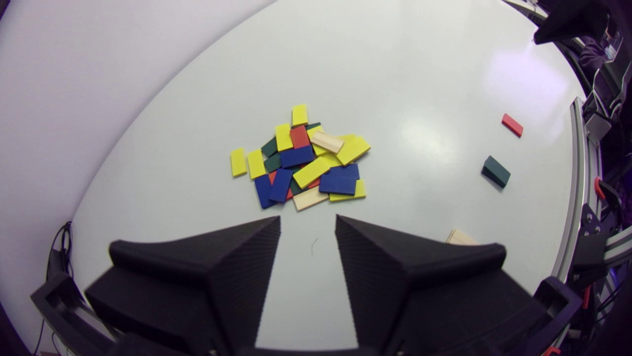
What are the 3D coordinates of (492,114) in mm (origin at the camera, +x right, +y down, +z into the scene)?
(291, -73, 255)

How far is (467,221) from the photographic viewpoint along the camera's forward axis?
0.679 feet

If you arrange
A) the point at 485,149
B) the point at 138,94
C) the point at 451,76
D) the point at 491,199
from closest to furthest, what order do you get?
the point at 491,199
the point at 485,149
the point at 451,76
the point at 138,94

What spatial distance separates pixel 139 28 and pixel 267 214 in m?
0.554

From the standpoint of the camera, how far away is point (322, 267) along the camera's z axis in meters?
0.228

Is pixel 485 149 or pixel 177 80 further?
pixel 177 80

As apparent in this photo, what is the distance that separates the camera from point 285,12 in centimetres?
52.1

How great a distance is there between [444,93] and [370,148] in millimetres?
161

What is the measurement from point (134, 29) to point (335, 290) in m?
0.674

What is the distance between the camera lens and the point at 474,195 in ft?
0.713

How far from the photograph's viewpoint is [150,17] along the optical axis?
1.233ft

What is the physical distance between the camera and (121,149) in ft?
1.430

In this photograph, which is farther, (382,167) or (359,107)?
(359,107)

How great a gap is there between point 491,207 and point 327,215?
0.694 ft

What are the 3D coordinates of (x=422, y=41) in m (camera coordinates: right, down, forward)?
(0.232, -0.239, 0.356)

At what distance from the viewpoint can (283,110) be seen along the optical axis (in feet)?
1.128

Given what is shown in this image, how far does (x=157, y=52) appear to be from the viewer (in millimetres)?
445

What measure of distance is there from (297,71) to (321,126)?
0.139 meters

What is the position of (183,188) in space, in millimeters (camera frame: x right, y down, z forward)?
(-197, 43, 322)

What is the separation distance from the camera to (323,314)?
20.2 centimetres

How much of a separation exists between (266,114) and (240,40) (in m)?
0.298

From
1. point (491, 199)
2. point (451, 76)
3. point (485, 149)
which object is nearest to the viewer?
point (491, 199)

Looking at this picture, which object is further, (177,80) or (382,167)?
(177,80)
